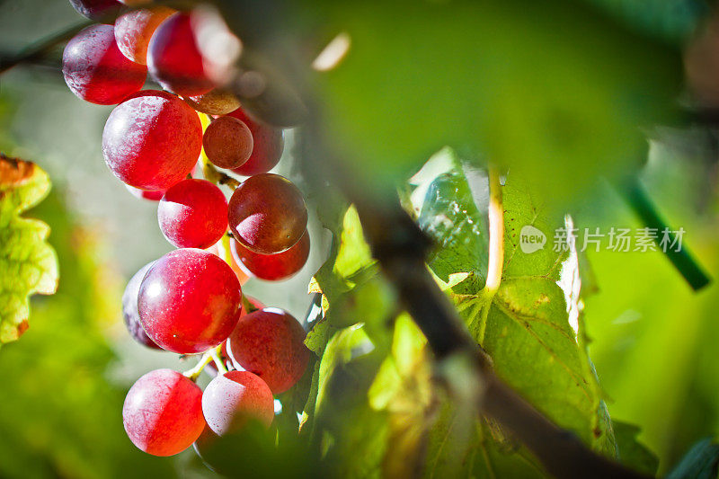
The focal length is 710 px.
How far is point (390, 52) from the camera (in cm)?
7.3
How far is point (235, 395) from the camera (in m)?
0.136
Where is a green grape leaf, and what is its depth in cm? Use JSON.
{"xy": [519, 305], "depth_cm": 14.7}
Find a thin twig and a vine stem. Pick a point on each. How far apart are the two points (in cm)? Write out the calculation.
Thin twig: pixel (660, 233), depth ≈ 14.0 cm
Vine stem: pixel (492, 247), depth ≈ 14.4 cm
Difference in the image plane ≈ 3.3 cm
Depth difference = 14.4 - 14.0 = 0.4 cm
Distance = sqrt(difference in the image plane^2 + depth difference^2) = sqrt(3.3^2 + 0.4^2) = 3.3 cm
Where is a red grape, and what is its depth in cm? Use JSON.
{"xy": [189, 301], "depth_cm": 13.2}
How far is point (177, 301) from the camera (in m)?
0.131
